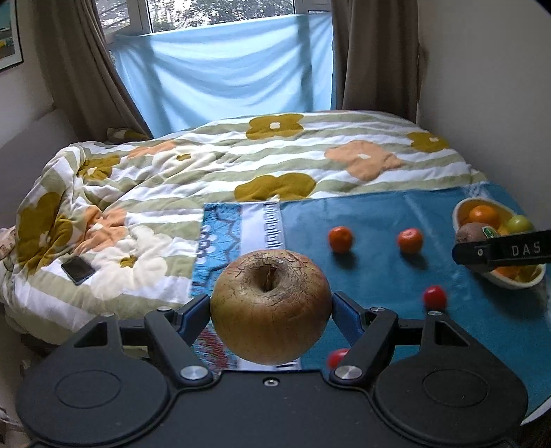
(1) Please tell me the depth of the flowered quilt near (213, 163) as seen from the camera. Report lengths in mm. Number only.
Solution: 988
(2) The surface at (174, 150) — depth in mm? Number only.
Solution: 1053
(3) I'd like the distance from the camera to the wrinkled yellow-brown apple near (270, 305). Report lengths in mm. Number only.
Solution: 117
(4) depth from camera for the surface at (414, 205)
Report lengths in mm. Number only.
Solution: 421
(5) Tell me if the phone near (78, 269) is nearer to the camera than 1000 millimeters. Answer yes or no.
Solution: Yes.
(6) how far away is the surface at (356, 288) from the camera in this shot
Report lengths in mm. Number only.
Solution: 311
